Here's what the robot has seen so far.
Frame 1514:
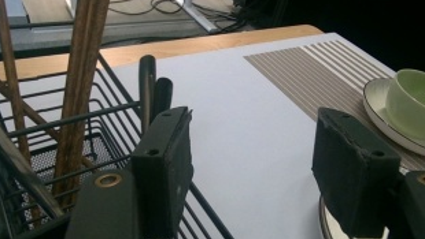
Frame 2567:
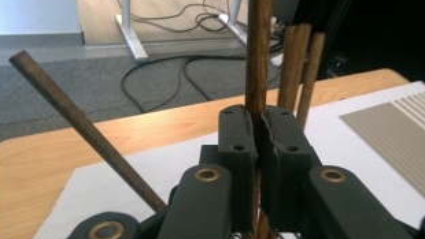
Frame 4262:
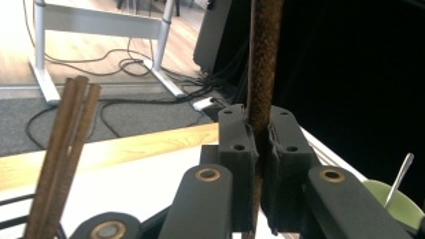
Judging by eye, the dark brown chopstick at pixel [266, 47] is 8.2 cm from the camera.
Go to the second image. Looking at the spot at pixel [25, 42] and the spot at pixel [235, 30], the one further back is the spot at pixel [235, 30].
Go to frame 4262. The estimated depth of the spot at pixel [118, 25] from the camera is 193.2 cm.
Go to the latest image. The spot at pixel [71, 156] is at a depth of 20.6 cm.
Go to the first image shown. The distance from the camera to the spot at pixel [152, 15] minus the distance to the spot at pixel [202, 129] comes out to 166.5 cm.
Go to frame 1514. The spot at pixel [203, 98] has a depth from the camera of 42.3 cm.
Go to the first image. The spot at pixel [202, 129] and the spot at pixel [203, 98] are 6.2 cm apart.
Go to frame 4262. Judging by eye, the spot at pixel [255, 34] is 8.2 cm from the camera.
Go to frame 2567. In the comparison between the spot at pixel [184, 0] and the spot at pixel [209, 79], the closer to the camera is the spot at pixel [209, 79].
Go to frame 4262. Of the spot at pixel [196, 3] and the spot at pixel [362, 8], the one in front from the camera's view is the spot at pixel [362, 8].
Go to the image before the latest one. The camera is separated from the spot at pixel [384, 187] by 37.5 cm.
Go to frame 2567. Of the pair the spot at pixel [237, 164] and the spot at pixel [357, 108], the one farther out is the spot at pixel [357, 108].
